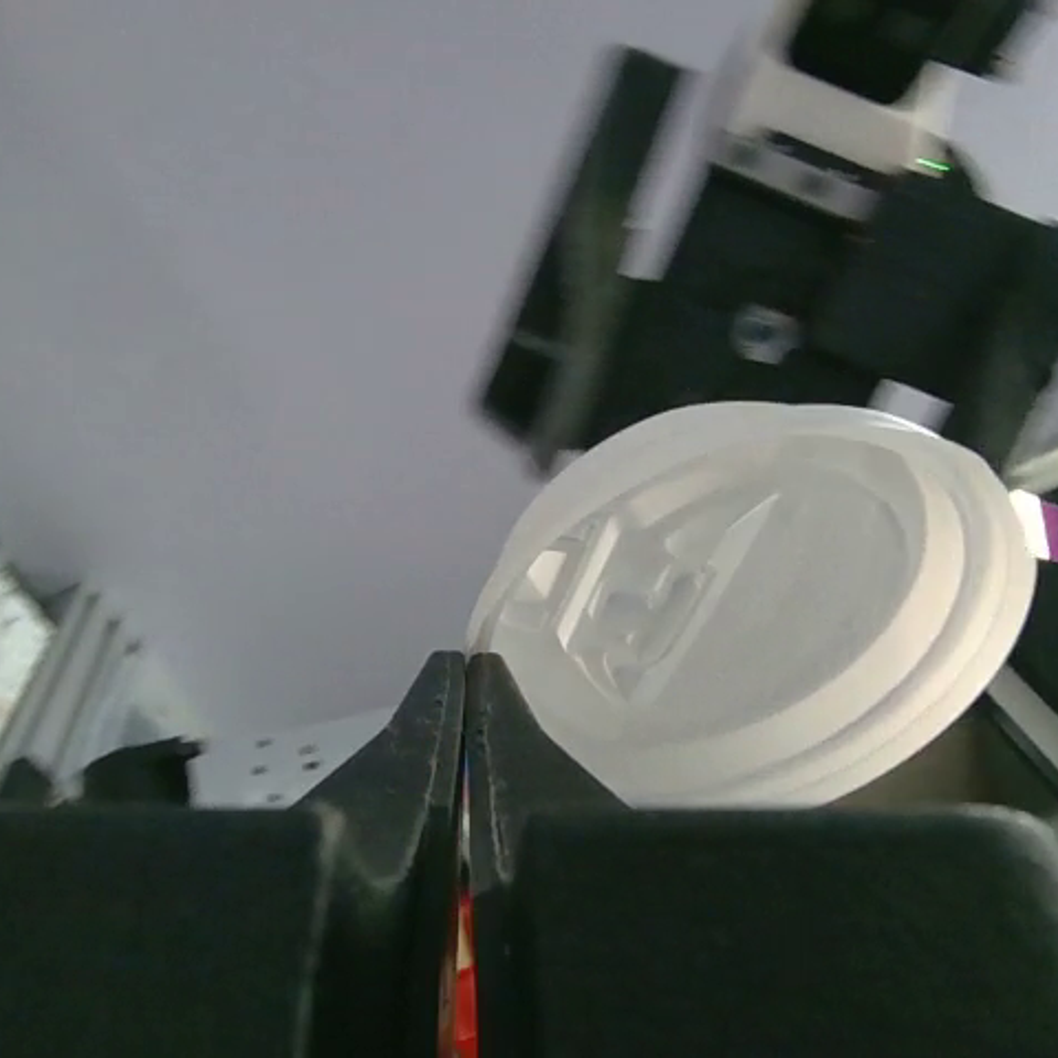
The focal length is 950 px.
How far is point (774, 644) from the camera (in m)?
0.176
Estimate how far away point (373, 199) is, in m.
0.706
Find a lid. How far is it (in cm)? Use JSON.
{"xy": [754, 600], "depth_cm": 17.5}
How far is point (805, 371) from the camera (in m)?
0.267
